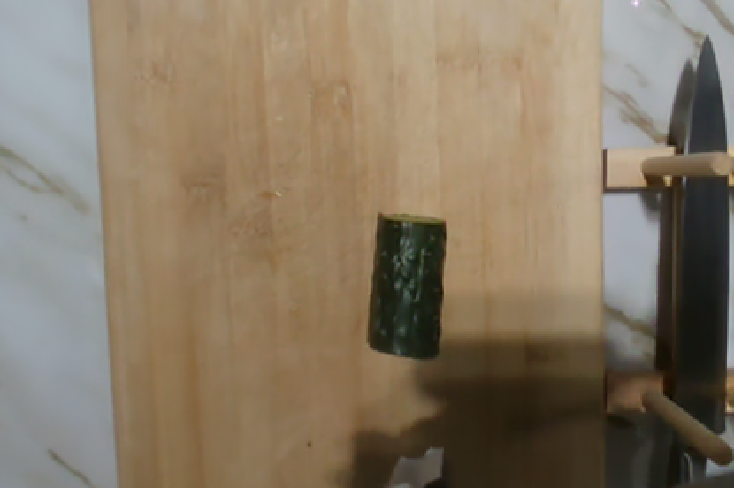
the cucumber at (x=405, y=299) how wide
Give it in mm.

31 millimetres, roughly.

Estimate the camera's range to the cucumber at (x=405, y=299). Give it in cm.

Roughly 35.0 centimetres.

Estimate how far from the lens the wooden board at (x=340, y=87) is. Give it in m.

0.373 metres.

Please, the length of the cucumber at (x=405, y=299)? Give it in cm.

6.2 centimetres.

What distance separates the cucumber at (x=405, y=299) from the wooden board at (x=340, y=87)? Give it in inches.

Best guess: 4.2 inches.

